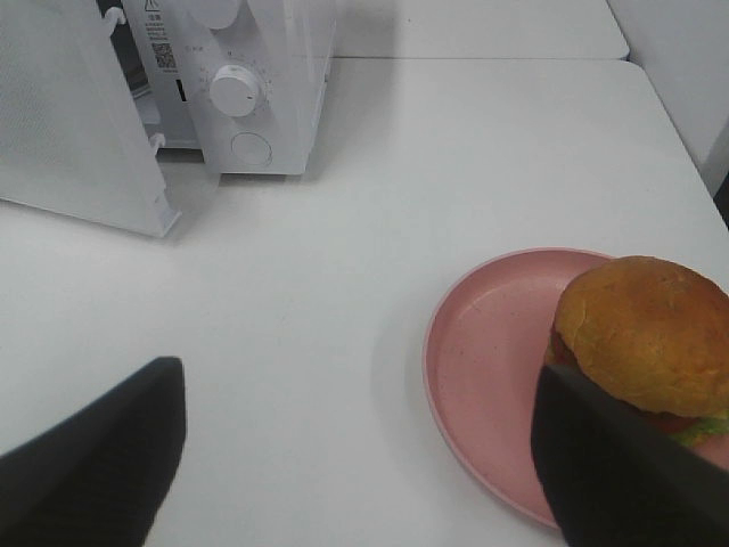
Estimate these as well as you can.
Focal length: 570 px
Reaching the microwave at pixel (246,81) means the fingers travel 0.084m to the left, 0.038m up and 0.363m forward.
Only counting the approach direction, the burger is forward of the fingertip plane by 0.145m.
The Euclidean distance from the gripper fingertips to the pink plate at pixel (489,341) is 0.295m.
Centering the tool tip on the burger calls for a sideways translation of 0.140m to the right.
